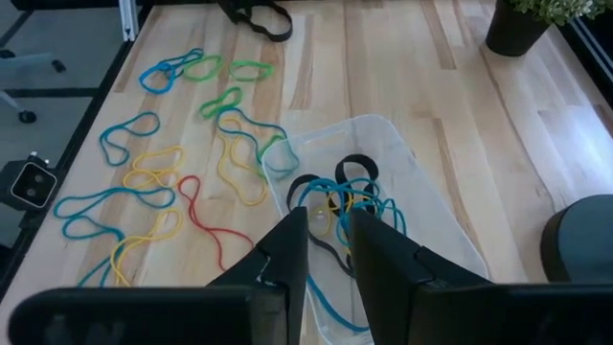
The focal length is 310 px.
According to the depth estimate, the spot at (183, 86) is 48.0 centimeters from the camera.
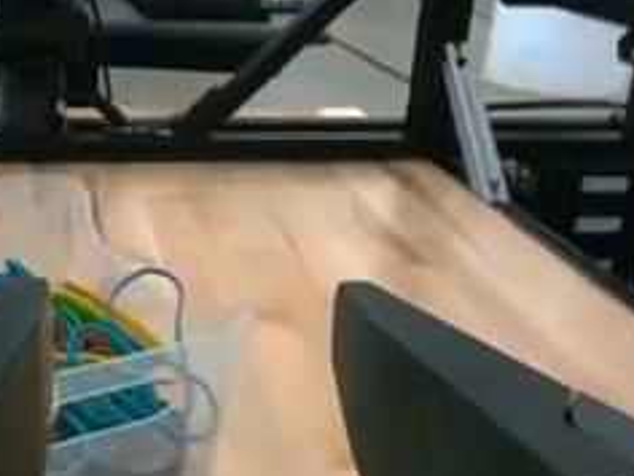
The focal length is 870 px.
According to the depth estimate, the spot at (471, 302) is 44.5 centimeters from the camera.
